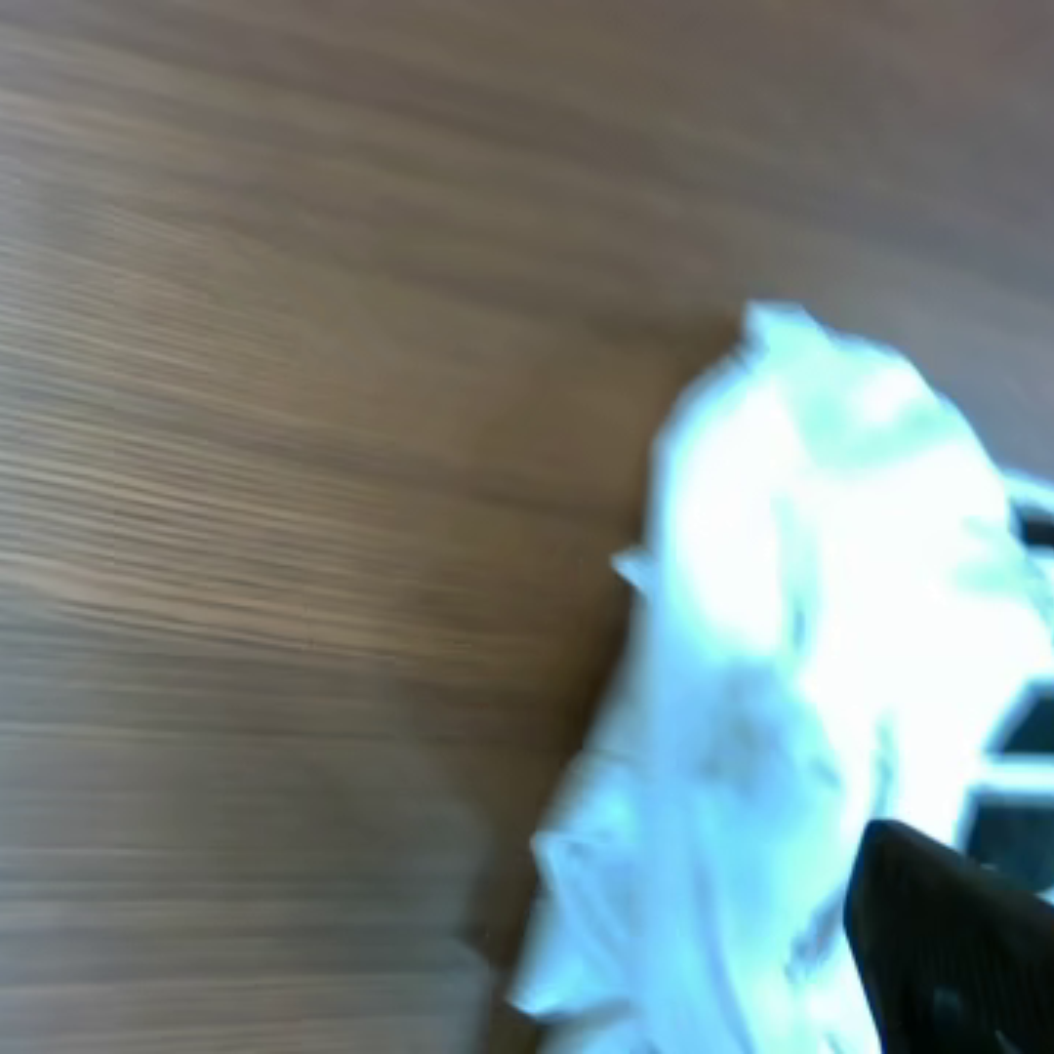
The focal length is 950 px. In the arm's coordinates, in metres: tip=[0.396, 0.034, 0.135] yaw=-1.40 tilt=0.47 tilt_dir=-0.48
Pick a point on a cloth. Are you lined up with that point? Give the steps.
Cloth: at (932, 633)
Spot straight below the gripper: (215, 615)
Error right in the picture ≈ 0.160 m
Error up in the picture ≈ -0.001 m
Picture right, in the arm's axes = (cos(yaw), sin(yaw)) = (cos(-1.40), sin(-1.40)) = (0.170, -0.985)
Picture up, in the arm's axes = (-sin(yaw), cos(yaw)) = (0.985, 0.170)
Move = error right × picture right + error up × picture up = 0.160 × (0.170, -0.985) + (-0.001) × (0.985, 0.170) = (0.026, -0.158) m
New position = tip + move = (0.396, 0.034) + (0.026, -0.158) = (0.422, -0.124) m
Distance to move = √(0.026² + (-0.158)²) = 0.160 m
Lined up (within 0.02 m)? 0.160 ≥ 0.02, so no
